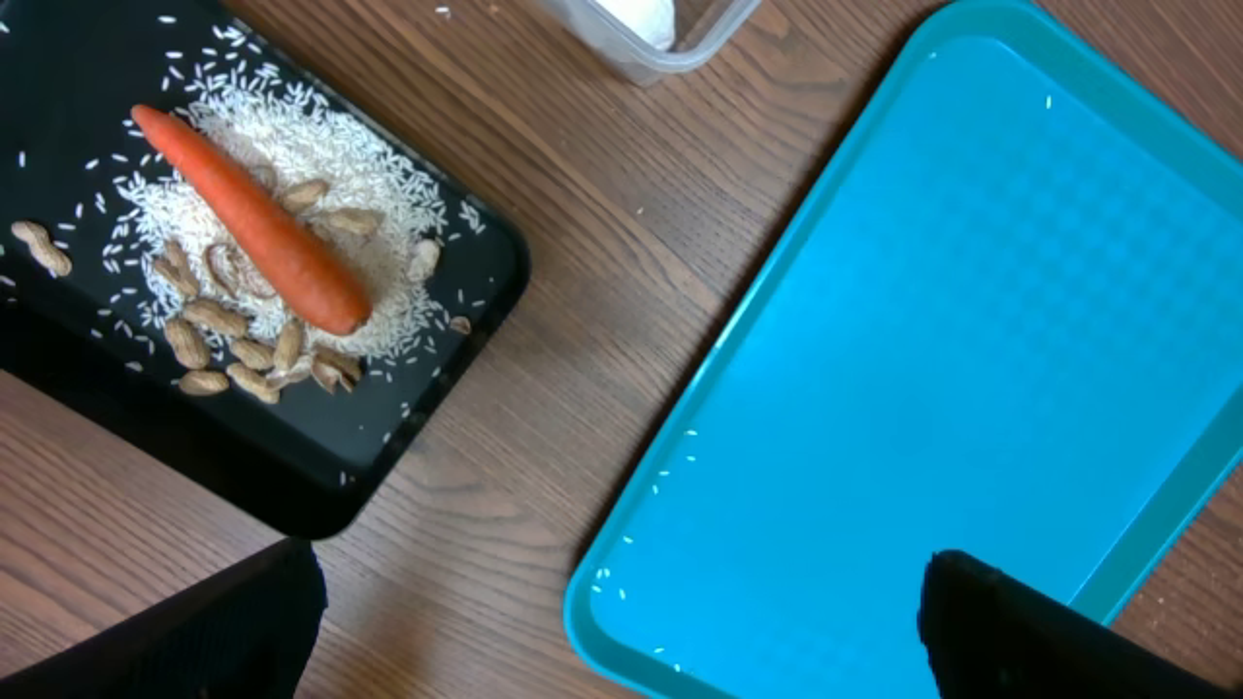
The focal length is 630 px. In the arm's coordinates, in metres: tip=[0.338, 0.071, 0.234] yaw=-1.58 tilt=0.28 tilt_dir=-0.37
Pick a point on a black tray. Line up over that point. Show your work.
Black tray: pixel (296, 457)
Spot straight below the gripper: (577, 325)
Gap right in the image ≈ -0.147 m
Gap up in the image ≈ -0.070 m
Image right, in the arm's axes = (cos(yaw), sin(yaw)) = (cos(-1.58), sin(-1.58)) = (-0.009, -1.000)
Image up, in the arm's axes = (-sin(yaw), cos(yaw)) = (1.000, -0.009)
Move = gap right × image right + gap up × image up = -0.147 × (-0.009, -1.000) + (-0.070) × (1.000, -0.009) = (-0.069, 0.148) m
Target = tip + move = (0.338, 0.071) + (-0.069, 0.148) = (0.269, 0.219) m
Length of the move = √((-0.069)² + 0.148²) = 0.163 m
Lined up to begin with (within 0.02 m)? 0.163 ≥ 0.02, so no
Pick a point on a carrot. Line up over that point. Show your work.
Carrot: pixel (303, 272)
Spot straight below the gripper: (577, 325)
Gap right in the image ≈ -0.121 m
Gap up in the image ≈ 0.029 m
Image right, in the arm's axes = (cos(yaw), sin(yaw)) = (cos(-1.58), sin(-1.58)) = (-0.009, -1.000)
Image up, in the arm's axes = (-sin(yaw), cos(yaw)) = (1.000, -0.009)
Move = gap right × image right + gap up × image up = -0.121 × (-0.009, -1.000) + 0.029 × (1.000, -0.009) = (0.030, 0.121) m
Target = tip + move = (0.338, 0.071) + (0.030, 0.121) = (0.368, 0.192) m
Length of the move = √(0.030² + 0.121²) = 0.125 m
Lined up to begin with (within 0.02 m)? 0.125 ≥ 0.02, so no
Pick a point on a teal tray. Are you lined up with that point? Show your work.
Teal tray: pixel (964, 395)
Spot straight below the gripper: (577, 325)
Gap right in the image ≈ 0.216 m
Gap up in the image ≈ -0.039 m
Image right, in the arm's axes = (cos(yaw), sin(yaw)) = (cos(-1.58), sin(-1.58)) = (-0.009, -1.000)
Image up, in the arm's axes = (-sin(yaw), cos(yaw)) = (1.000, -0.009)
Move = gap right × image right + gap up × image up = 0.216 × (-0.009, -1.000) + (-0.039) × (1.000, -0.009) = (-0.041, -0.216) m
Target = tip + move = (0.338, 0.071) + (-0.041, -0.216) = (0.297, -0.145) m
Length of the move = √((-0.041)² + (-0.216)²) = 0.220 m
Lined up (within 0.02 m)? 0.220 ≥ 0.02, so no
